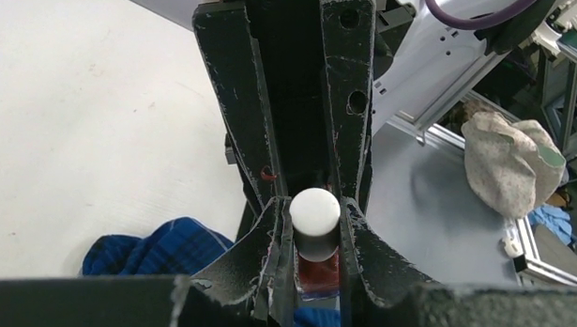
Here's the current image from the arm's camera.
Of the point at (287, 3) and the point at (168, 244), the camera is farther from the point at (168, 244).
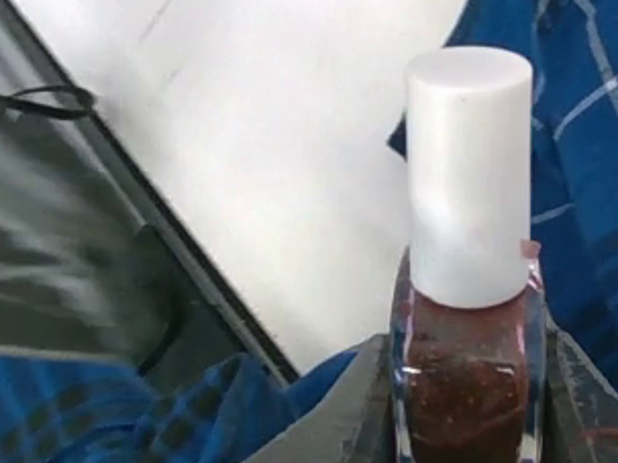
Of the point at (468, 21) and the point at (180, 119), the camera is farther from the point at (180, 119).
